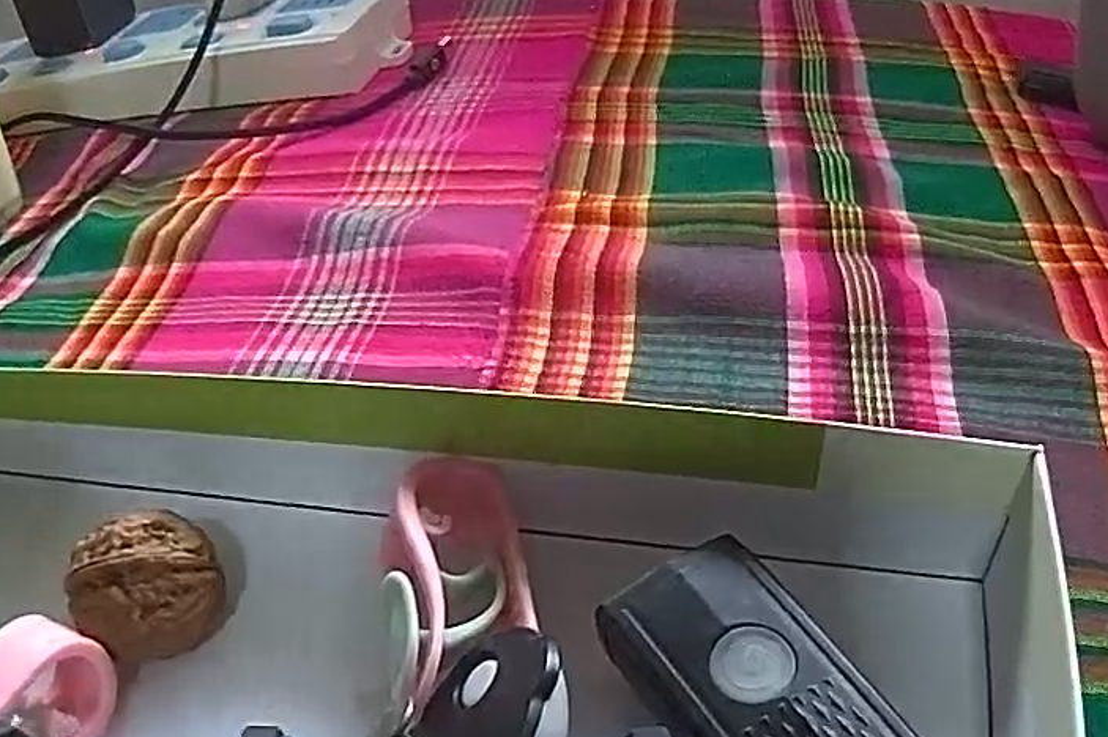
Prompt: Give me the width of the walnut located at (141, 575), please.
Response: 1.1 in

